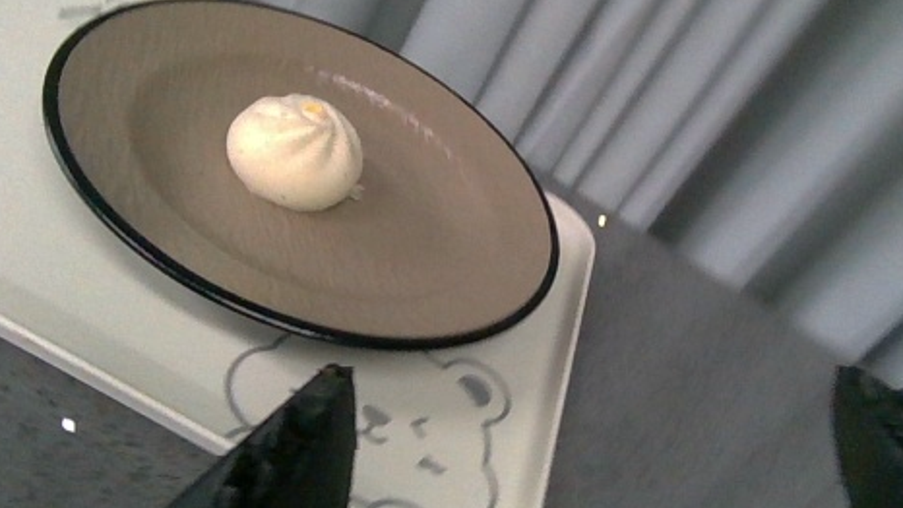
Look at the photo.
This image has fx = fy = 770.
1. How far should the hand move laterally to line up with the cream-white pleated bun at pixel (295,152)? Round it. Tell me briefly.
Best guess: 10 centimetres left.
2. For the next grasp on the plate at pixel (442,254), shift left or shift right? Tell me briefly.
Easy: left.
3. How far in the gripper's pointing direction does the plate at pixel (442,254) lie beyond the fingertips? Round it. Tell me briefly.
The plate at pixel (442,254) is 23 centimetres ahead.
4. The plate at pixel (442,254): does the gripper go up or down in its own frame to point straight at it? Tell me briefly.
Shift down.
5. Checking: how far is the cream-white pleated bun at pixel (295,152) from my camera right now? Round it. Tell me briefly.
Looks like 32 centimetres.
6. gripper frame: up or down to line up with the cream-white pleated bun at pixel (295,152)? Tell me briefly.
You'd move down.
